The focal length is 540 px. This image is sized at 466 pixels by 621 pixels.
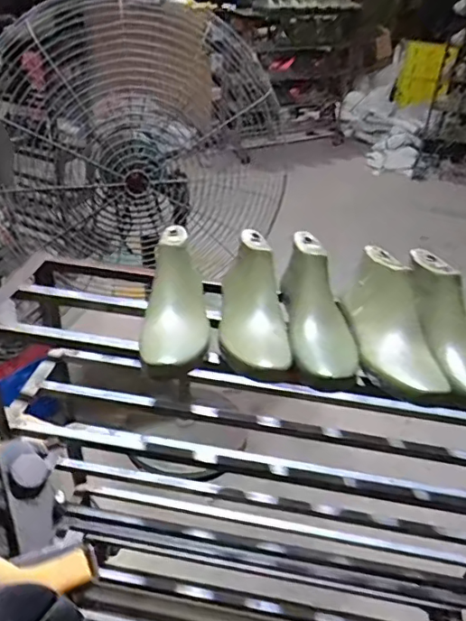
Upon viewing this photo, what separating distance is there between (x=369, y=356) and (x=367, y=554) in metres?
0.754

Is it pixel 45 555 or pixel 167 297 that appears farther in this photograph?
pixel 167 297

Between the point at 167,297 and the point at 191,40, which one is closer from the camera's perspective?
the point at 167,297

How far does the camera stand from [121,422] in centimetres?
114.4

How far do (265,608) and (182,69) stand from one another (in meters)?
1.198

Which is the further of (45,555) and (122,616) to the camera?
(122,616)

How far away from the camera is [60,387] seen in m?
0.968

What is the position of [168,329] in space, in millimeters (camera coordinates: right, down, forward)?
(-86, 26, 707)

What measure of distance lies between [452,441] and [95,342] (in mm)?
664

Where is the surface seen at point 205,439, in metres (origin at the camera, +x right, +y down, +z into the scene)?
(-0.060, 0.281, 1.151)

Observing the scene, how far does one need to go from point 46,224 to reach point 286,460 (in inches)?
63.10

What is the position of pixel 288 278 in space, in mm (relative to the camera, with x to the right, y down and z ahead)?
(84, -47, 817)

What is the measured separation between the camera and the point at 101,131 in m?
1.296

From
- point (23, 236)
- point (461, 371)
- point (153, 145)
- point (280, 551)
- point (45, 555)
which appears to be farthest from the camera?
point (23, 236)

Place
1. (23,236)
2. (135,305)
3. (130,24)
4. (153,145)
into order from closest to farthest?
(135,305) < (130,24) < (153,145) < (23,236)

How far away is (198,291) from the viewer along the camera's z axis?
0.790 m

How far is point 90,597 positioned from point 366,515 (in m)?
0.746

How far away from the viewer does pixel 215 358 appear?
745 mm

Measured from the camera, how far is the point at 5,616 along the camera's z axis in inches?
10.95

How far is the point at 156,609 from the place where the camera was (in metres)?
1.339

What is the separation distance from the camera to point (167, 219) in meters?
1.469

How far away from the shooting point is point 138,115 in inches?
49.65
